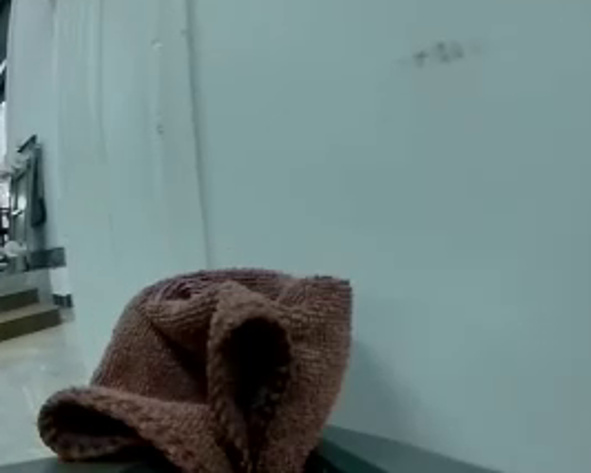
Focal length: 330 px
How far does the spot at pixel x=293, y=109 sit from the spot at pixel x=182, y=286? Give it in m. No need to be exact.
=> 0.07 meters.
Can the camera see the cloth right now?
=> Yes.
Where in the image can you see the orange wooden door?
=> Not visible.
